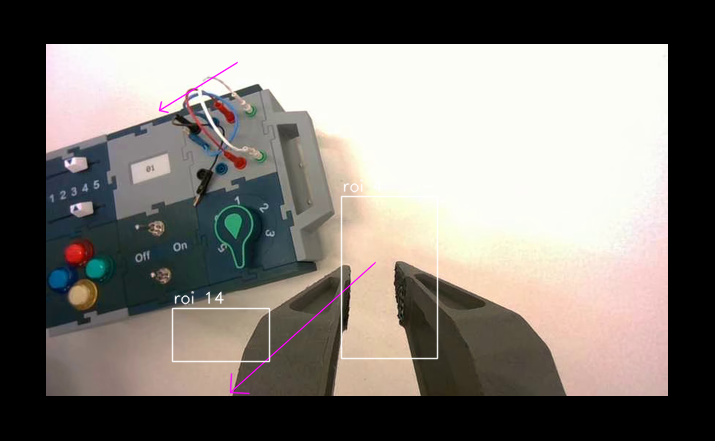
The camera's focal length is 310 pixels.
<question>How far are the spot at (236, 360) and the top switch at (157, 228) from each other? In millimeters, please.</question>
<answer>195 mm.</answer>
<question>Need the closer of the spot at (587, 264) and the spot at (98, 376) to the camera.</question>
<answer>The spot at (587, 264).</answer>
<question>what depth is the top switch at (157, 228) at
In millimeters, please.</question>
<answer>350 mm.</answer>
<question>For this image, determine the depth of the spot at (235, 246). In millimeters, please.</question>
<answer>314 mm.</answer>
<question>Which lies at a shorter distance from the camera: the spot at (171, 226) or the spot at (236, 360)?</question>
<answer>The spot at (171, 226).</answer>
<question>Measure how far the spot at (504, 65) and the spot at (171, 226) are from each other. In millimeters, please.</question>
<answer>465 mm.</answer>
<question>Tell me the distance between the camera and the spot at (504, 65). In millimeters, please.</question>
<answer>414 mm.</answer>
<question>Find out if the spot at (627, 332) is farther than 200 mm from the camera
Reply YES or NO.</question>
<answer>YES.</answer>
